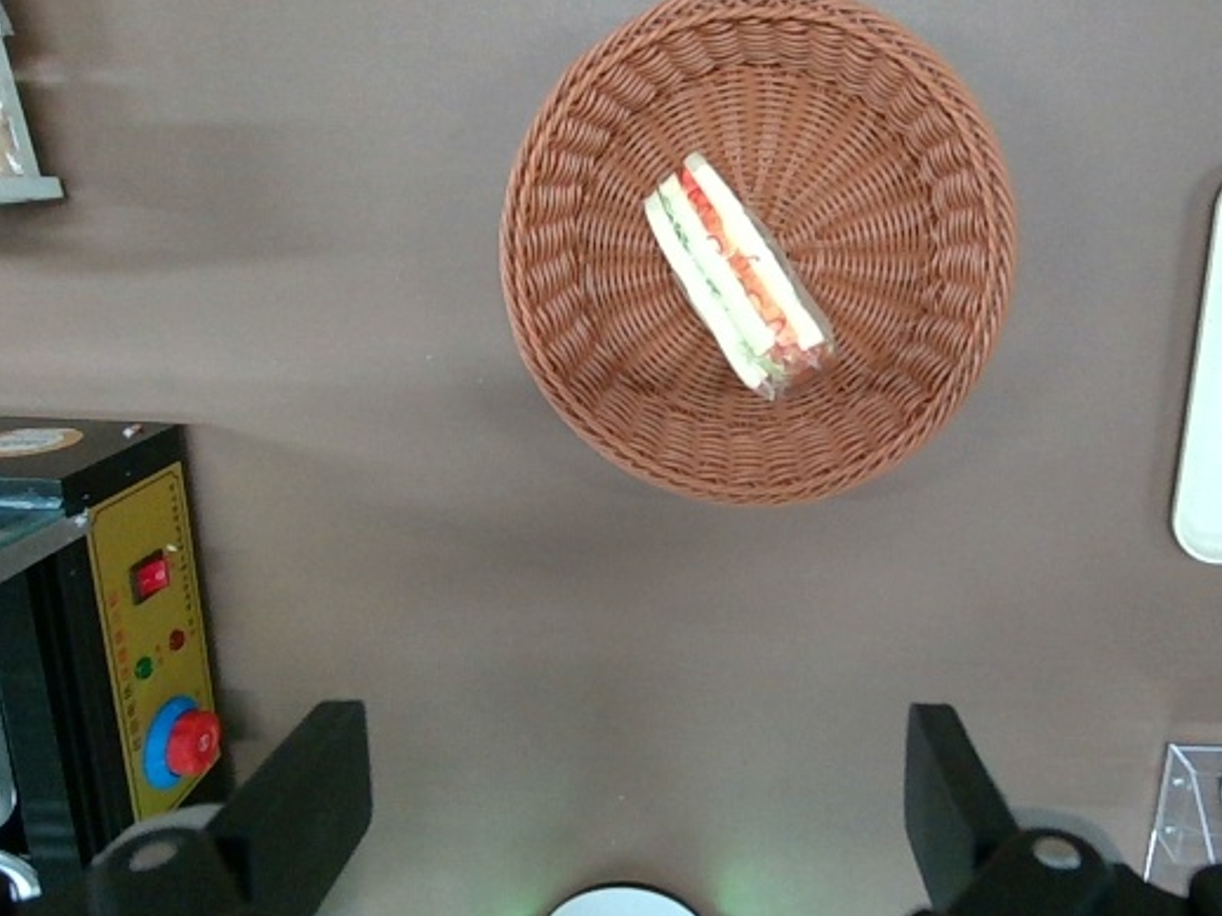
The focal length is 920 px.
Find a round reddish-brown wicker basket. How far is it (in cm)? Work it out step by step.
Position in the image: (895, 198)
Opposite edges: (500, 244), (1013, 244)
Size in pixels = 1013 − 500 = 513 px
Physical size ≈ 29.1 cm
Depth = focal length × physical size / size in pixels = 920 × 29.1 / 513 = 52.2 cm
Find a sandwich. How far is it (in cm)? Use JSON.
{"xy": [735, 274], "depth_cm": 48.3}
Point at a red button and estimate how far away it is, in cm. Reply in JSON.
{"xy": [194, 742], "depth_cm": 63.4}
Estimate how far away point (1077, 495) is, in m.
0.610
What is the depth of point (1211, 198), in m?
0.555
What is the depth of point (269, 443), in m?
0.618
